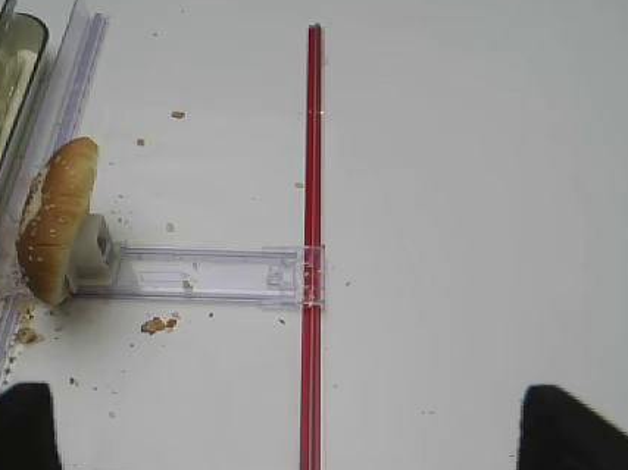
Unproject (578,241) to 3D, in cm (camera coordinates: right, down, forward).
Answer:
(15.7, 0.4, 43.4)

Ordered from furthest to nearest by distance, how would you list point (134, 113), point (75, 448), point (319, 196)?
point (134, 113)
point (319, 196)
point (75, 448)

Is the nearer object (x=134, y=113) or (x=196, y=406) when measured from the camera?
(x=196, y=406)

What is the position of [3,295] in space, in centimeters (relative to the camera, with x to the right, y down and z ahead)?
(-17.2, 3.4, 39.4)

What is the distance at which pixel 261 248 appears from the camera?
42.1 centimetres

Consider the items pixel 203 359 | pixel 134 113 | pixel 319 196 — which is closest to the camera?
pixel 203 359

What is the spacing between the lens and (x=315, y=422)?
14.05 inches

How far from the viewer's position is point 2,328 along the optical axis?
1.251ft

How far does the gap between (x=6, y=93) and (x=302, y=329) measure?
0.848 feet

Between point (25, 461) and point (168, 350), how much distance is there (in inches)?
10.94

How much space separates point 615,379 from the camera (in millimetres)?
380

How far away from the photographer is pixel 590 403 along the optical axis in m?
0.371

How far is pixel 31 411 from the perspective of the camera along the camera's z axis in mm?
105

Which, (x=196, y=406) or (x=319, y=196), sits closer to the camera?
(x=196, y=406)

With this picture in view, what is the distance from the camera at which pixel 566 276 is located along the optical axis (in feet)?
1.373

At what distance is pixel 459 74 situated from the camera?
0.524 m

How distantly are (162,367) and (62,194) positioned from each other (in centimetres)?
10.4

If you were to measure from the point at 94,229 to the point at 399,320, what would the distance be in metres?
0.170

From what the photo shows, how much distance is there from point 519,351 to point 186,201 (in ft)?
0.698

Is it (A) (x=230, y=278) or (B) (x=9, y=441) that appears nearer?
(B) (x=9, y=441)

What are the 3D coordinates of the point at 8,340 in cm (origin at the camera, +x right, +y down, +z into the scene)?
(-16.2, 5.6, 37.7)

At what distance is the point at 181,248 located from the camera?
16.47 inches

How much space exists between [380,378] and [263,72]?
24.9 cm
